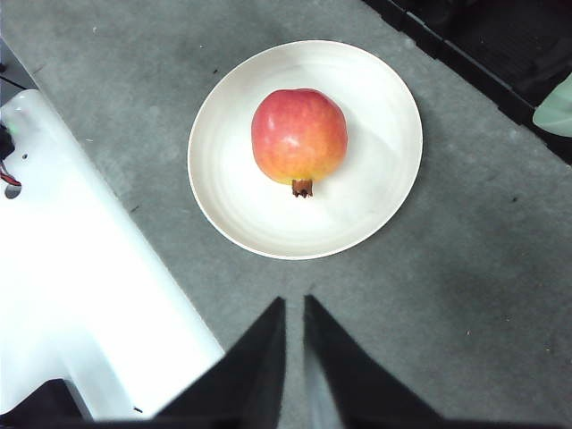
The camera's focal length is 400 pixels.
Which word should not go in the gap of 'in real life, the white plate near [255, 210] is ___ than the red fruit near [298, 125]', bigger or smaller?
Smaller.
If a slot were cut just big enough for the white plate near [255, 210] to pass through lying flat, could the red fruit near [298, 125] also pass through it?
Yes.
